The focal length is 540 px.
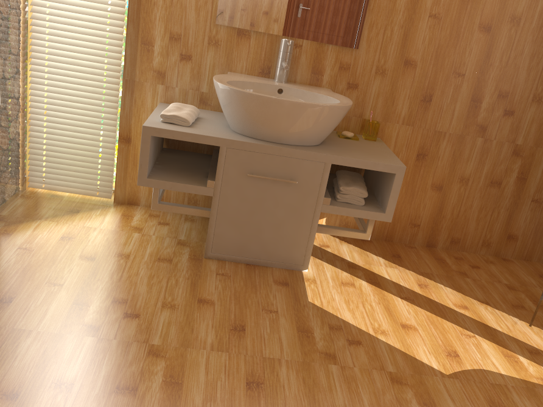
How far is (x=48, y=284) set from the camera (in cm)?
205

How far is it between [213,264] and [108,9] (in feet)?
4.22

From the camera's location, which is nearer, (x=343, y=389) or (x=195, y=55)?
(x=343, y=389)

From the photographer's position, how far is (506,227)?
303 cm

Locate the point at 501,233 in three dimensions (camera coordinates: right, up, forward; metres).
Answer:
(1.30, -0.17, 3.04)

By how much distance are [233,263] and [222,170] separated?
1.46 feet

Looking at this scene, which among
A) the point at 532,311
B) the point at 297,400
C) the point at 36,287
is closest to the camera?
the point at 297,400

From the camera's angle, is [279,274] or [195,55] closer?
[279,274]

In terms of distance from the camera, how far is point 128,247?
243cm

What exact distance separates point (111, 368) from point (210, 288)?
0.62 m

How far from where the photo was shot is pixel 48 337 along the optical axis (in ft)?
5.77

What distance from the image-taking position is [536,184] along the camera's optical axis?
2.94 meters

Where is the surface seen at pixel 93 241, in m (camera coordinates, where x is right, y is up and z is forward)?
(-0.80, -0.17, 2.43)

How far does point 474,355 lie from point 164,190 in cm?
153

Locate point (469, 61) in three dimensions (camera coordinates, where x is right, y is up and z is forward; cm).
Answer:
(98, 71, 268)

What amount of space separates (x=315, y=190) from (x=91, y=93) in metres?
1.21

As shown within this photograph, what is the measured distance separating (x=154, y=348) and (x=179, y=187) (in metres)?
0.77

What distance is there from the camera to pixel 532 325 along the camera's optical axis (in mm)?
2404

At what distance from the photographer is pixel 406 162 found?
113 inches

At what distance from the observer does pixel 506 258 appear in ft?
10.2

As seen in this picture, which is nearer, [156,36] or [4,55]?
[4,55]

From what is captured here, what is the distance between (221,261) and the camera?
2.46m

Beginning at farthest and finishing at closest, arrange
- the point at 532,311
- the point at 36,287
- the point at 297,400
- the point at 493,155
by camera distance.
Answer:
the point at 493,155 > the point at 532,311 > the point at 36,287 > the point at 297,400
